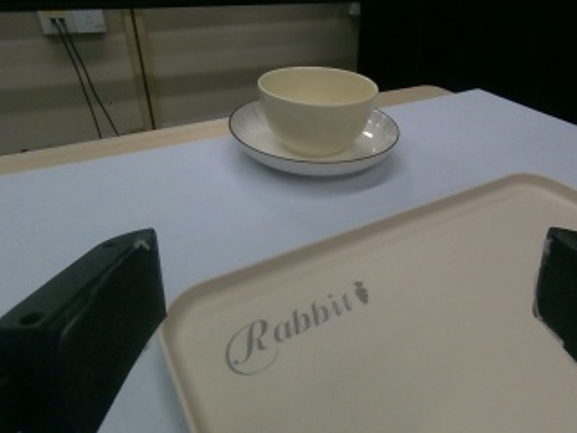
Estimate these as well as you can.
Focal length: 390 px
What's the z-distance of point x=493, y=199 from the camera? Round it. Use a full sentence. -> Point x=493, y=199 is at a depth of 35cm.
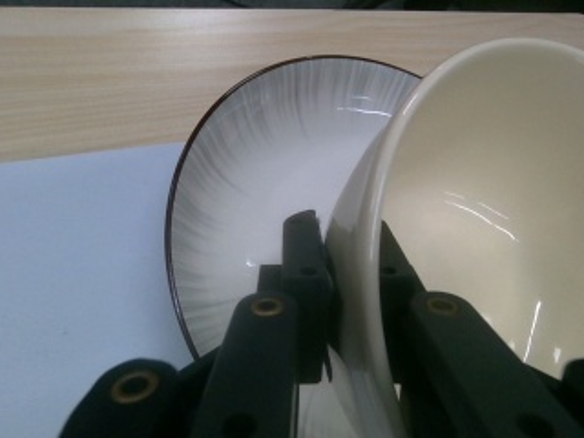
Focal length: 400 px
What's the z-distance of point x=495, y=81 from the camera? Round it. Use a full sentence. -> Point x=495, y=81 is at a depth of 10cm.
